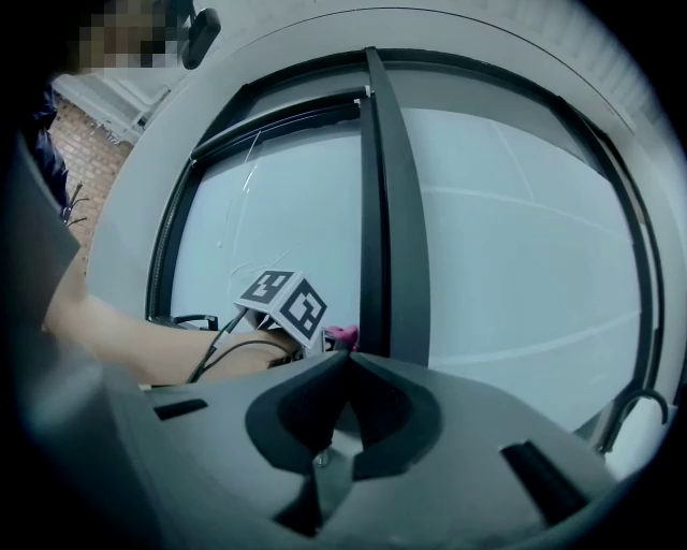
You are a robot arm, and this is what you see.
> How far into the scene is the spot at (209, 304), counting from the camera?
About 0.424 m
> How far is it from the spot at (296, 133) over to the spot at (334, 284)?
About 0.583 m
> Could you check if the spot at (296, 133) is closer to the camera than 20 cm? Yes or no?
No
